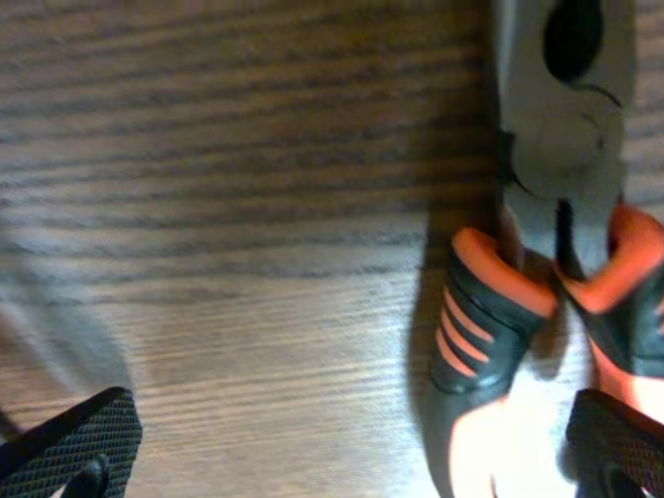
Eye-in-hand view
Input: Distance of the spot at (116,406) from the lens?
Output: Looks like 8.9 centimetres.
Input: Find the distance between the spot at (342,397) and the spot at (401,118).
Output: I'd say 6.5 centimetres.
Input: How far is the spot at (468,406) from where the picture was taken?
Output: Looks like 8.2 centimetres.
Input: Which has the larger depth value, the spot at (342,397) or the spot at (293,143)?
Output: The spot at (342,397), I'd say.
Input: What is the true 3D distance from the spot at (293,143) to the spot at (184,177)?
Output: Around 2.0 centimetres, point to point.
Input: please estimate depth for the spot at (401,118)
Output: 7.4 centimetres.
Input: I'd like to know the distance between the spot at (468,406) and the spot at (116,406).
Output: Just about 6.7 centimetres.
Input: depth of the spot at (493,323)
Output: 7.3 centimetres.
